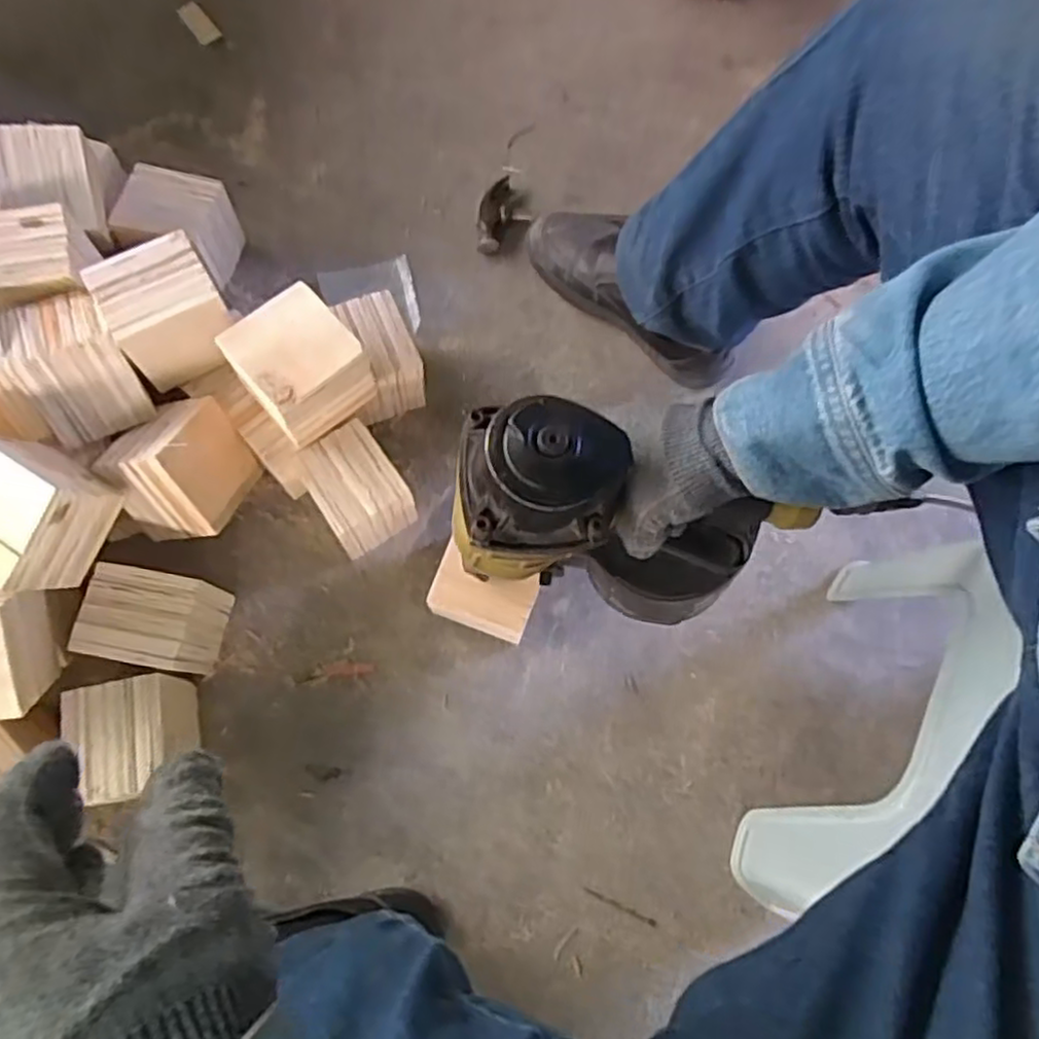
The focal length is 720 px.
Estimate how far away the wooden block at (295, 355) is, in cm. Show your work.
Edge pixels: (260, 306), (342, 423)
Real span ≈ 12.9 cm
Span in the image = √((342 − 260)² + (423 − 306)²) = 143 px
Depth = focal length × real span ÷ span in the image = 720 × 12.9 ÷ 143 = 65.0 cm
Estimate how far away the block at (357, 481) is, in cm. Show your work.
Edge pixels: (324, 437), (389, 540)
Real span ≈ 12.2 cm
Span in the image = √((389 − 324)² + (540 − 437)²) = 122 px
Depth = focal length × real span ÷ span in the image = 720 × 12.2 ÷ 122 = 72.0 cm
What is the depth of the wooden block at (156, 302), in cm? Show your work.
Edge pixels: (129, 249), (195, 379)
Real span ≈ 13.3 cm
Span in the image = √((195 − 129)² + (379 − 249)²) = 146 px
Depth = focal length × real span ÷ span in the image = 720 × 13.3 ÷ 146 = 65.6 cm
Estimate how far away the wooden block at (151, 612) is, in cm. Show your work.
Edge pixels: (80, 604), (224, 635)
Real span ≈ 13.8 cm
Span in the image = √((224 − 80)² + (635 − 604)²) = 147 px
Depth = focal length × real span ÷ span in the image = 720 × 13.8 ÷ 147 = 67.6 cm
